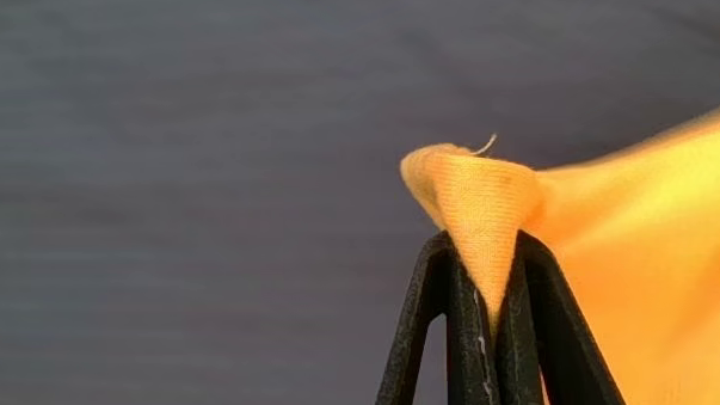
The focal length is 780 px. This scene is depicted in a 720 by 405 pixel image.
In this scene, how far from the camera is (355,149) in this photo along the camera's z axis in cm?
19.6

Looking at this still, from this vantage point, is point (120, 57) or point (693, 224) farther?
point (120, 57)

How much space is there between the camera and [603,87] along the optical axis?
0.18 metres

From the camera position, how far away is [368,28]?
7.72 inches

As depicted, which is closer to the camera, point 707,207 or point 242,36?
point 707,207

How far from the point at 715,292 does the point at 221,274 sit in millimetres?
121

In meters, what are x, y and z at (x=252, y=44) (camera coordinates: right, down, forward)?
(-0.027, -0.040, 0.207)

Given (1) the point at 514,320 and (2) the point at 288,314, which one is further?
(2) the point at 288,314

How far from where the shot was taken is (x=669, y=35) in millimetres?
177

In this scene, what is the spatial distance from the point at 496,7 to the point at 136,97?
0.10 m

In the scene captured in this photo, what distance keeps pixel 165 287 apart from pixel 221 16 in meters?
0.07

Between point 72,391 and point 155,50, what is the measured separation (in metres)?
0.10

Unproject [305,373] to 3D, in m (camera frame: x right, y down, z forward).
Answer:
(-0.014, 0.044, 0.198)

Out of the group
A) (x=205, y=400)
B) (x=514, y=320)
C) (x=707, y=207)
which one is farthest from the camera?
(x=205, y=400)

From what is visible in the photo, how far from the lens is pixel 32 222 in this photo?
228mm

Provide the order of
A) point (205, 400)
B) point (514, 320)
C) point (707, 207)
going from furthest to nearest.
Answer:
point (205, 400) → point (707, 207) → point (514, 320)

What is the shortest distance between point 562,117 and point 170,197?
0.10 meters

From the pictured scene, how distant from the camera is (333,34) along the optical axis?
199 millimetres

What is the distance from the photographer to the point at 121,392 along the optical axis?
8.56 inches

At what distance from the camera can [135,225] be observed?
21.6cm

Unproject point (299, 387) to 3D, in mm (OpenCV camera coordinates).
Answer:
(-16, 48, 199)

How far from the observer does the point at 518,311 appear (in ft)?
0.34

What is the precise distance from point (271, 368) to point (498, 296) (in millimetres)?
106
